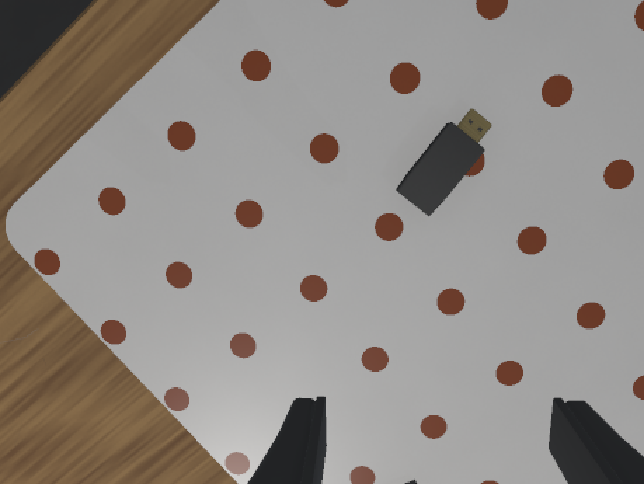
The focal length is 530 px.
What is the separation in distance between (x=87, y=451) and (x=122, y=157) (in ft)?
0.36

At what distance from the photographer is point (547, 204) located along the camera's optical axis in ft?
0.54

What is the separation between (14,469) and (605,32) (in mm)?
251

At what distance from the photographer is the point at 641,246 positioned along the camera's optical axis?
164mm

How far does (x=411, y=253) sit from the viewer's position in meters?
0.17

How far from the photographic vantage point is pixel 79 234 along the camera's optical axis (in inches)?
7.15

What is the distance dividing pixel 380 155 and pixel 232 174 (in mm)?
48

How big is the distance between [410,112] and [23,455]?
7.34 inches

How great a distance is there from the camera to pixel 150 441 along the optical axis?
0.633 feet

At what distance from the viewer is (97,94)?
0.17 meters

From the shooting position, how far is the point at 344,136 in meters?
0.17

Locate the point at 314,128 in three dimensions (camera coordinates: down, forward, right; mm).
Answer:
(-35, 168, -2)

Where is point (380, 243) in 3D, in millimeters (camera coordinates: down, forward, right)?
(0, 172, 19)

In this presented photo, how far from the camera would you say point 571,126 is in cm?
16.0

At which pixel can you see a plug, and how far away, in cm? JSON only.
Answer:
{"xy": [445, 163], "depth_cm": 15.8}
